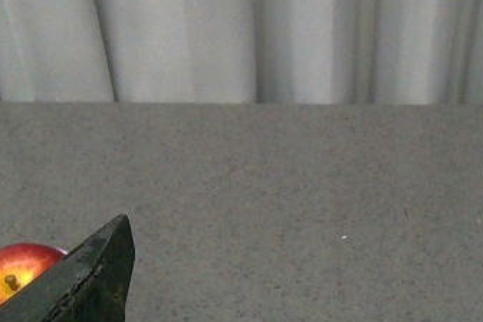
how far is the apple at (x=5, y=281) in front of gripper along the direction its pointing
In metres, please. Round it. Reply in plain English.
The approach depth from the fingertips to the apple at (x=5, y=281) is about 0.16 metres.

Which way is the apple at (x=5, y=281), left or right of the gripper jaws? Reply in plain English.
Horizontally, the apple at (x=5, y=281) is offset from the gripper to the left.

In image space from the wrist cam, does the gripper go up or down toward the apple at (x=5, y=281)? Reply in plain English.
To line up on the apple at (x=5, y=281), the camera view shows the gripper should go down.

